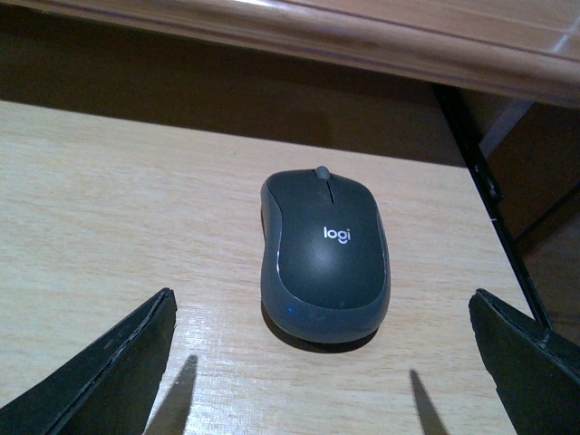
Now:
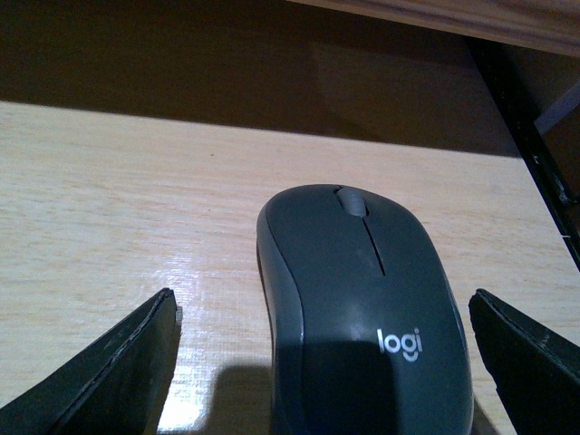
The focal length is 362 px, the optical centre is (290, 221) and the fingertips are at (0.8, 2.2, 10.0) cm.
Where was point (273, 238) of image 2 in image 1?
[269, 191]
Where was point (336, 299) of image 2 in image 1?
[301, 216]
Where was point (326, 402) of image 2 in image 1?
[290, 266]
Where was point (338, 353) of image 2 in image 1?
[300, 240]
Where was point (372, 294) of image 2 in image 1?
[323, 211]
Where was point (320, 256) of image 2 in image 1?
[295, 197]
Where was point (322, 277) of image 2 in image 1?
[294, 206]
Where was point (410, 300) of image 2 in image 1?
[347, 219]
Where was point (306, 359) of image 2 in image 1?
[282, 245]
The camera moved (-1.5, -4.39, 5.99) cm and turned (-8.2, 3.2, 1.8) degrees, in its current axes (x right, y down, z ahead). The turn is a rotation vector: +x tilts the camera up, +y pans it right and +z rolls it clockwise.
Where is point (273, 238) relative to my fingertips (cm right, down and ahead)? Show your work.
Match in image 1: (269, 191)
Lens distortion: small
Without the rotation = (269, 191) rotated by (8.2, -3.2, -1.8) degrees = (246, 139)
Parallax in y = 139 − 238 = -99 px
Pixels from centre = 139 − 221 = -82 px
Depth = (focal length × move down − pixels from centre × move ahead) ÷ parallax = (362 × (-4.39) − (-82) × 5.99) ÷ (-99) = (-1589.18 − (-491.18)) ÷ (-99) = -1098 ÷ (-99) = 11.1 cm
Right of the camera = (x − centre x) × depth ÷ focal length = (273 − 290) × 11.1 ÷ 362 = -0.5 cm
Down from the camera = (y − centre y) × depth ÷ focal length = (238 − 221) × 11.1 ÷ 362 = 0.5 cm
Offset = (right, down, depth) − fingertips = (-0.5, 0.5, 11.1) − (0.8, 2.2, 10.0) = (-1.3, -1.7, 1.1) cm
Would closing now pinch that exact spot? no
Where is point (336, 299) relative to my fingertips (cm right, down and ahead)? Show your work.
Match in image 1: (301, 216)
Lens distortion: small
Without the rotation = (301, 216) rotated by (8.2, -3.2, -1.8) degrees = (280, 164)
Parallax in y = 164 − 299 = -135 px
Pixels from centre = 164 − 221 = -57 px
Depth = (focal length × move down − pixels from centre × move ahead) ÷ parallax = (362 × (-4.39) − (-57) × 5.99) ÷ (-135) = (-1589.18 − (-341.43)) ÷ (-135) = -1247.75 ÷ (-135) = 9.2 cm
Right of the camera = (x − centre x) × depth ÷ focal length = (336 − 290) × 9.2 ÷ 362 = 1.2 cm
Down from the camera = (y − centre y) × depth ÷ focal length = (299 − 221) × 9.2 ÷ 362 = 2.0 cm
Offset = (right, down, depth) − fingertips = (1.2, 2.0, 9.2) − (0.8, 2.2, 10.0) = (0.4, -0.2, -0.8) cm
Would closing now pinch that exact spot? yes
